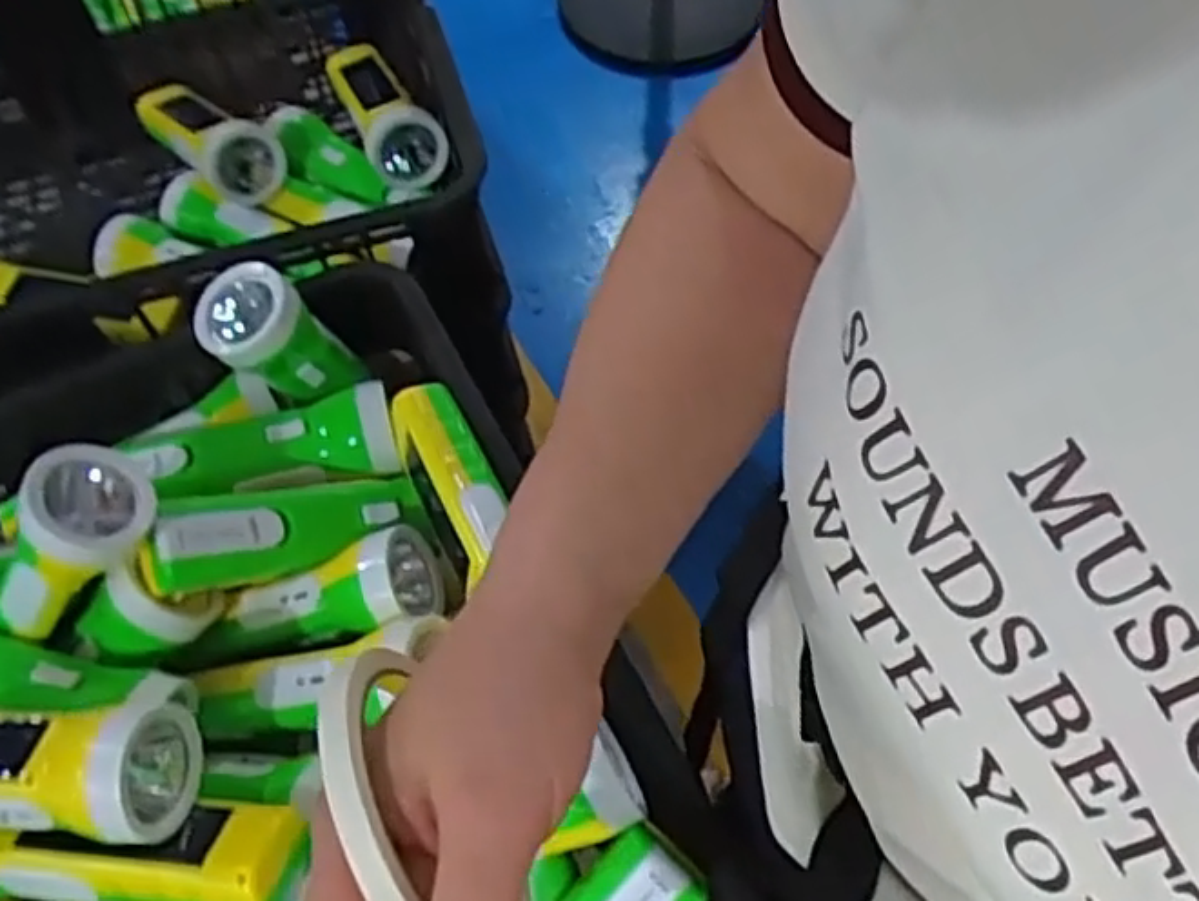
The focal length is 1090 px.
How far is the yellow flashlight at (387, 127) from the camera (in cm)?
84.3
